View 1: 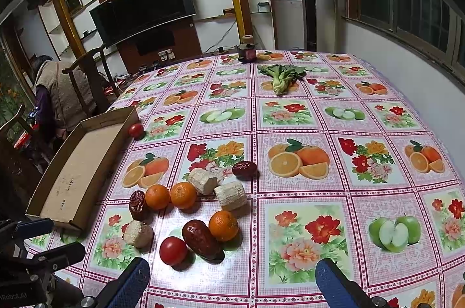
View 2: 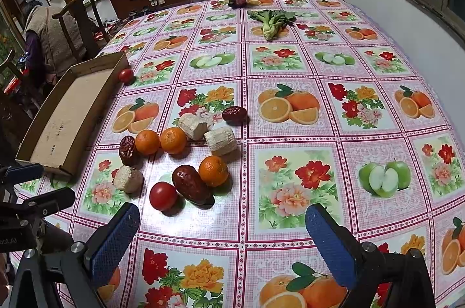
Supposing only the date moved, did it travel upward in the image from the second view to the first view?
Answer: no
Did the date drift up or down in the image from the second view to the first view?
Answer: down
